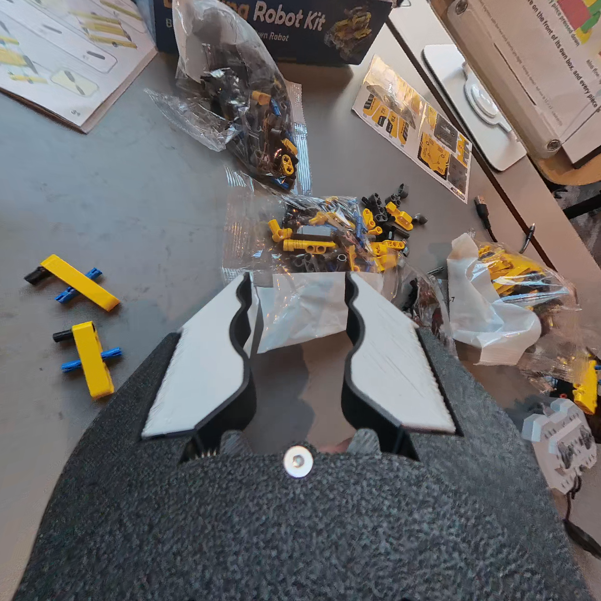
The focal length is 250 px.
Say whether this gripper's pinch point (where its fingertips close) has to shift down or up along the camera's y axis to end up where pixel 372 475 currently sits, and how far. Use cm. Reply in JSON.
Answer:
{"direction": "down", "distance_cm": 4.8}

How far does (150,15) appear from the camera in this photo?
180mm

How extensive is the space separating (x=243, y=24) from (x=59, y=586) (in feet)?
0.859

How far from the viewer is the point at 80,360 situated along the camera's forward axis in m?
0.127

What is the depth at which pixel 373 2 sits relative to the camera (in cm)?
23.7

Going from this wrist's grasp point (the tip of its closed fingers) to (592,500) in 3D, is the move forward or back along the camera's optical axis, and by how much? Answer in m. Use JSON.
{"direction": "forward", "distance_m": 0.136}

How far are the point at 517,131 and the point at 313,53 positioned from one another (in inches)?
10.75

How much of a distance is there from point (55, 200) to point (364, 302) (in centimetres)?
18.1

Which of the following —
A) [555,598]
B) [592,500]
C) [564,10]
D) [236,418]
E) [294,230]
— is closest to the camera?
[555,598]

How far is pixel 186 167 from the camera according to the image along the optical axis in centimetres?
18.2

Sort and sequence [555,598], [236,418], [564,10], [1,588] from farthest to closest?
[564,10], [1,588], [236,418], [555,598]

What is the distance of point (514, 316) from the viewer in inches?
9.03

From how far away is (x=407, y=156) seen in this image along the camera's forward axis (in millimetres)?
302

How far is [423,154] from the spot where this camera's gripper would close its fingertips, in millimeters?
283

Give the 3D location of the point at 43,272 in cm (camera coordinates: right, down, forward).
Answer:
(-13.3, -1.4, 13.0)

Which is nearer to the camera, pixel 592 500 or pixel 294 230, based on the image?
pixel 294 230

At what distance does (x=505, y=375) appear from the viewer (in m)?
0.278

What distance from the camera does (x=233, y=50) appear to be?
181 mm

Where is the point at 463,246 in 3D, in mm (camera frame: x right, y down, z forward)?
(163, -54, 252)

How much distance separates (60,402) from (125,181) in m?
0.133

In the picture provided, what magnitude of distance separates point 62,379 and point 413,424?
161 mm

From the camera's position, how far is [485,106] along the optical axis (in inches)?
15.96

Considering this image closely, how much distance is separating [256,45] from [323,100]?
104 mm

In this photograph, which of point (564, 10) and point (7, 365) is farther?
point (564, 10)

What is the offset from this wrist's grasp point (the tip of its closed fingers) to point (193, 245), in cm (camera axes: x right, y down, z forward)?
(-7.2, -2.3, 1.8)

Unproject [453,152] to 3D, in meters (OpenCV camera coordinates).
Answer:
(0.212, -0.205, 0.350)

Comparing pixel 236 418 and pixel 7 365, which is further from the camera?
pixel 7 365
